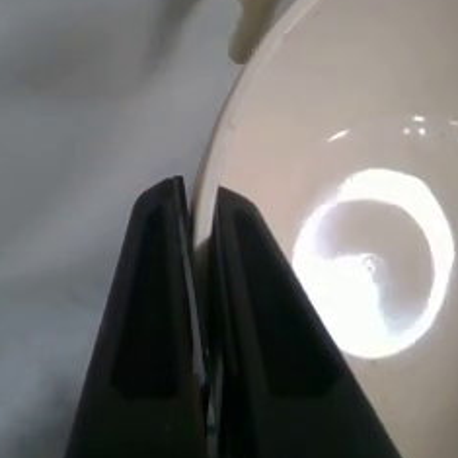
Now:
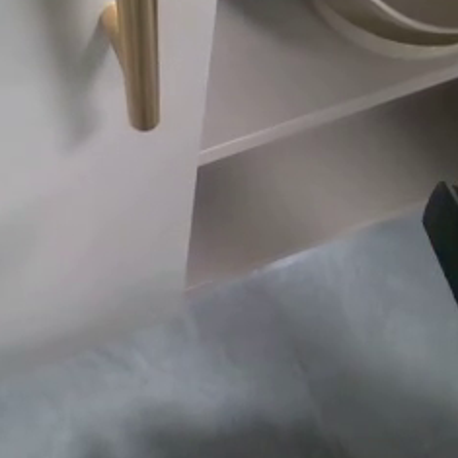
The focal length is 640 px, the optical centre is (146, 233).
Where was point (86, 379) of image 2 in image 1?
[56, 319]
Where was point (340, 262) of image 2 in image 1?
hidden
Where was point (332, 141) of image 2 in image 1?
hidden
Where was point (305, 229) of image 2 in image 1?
hidden
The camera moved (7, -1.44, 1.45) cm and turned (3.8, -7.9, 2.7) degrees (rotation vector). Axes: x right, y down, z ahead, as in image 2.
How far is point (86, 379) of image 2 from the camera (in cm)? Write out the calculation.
Match in image 1: (56, 319)
Lens distortion: small
Without the rotation = (56, 319) rotated by (-3.8, 7.9, -2.7) degrees = (149, 364)
Parallax in x = 149 - 86 = 63 px
Pixels from centre = 149 - 146 = 3 px
Depth = (focal length × move right - pixels from centre × move ahead) / parallax = (640 × 7 - 3 × 1.45) / 63 = (4480 - 4.35) / 63 = 4475.65 / 63 = 71.0 cm
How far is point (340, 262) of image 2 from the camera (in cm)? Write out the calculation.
Match in image 1: hidden, so can't triangulate
Depth by eye ≈ 76.4 cm
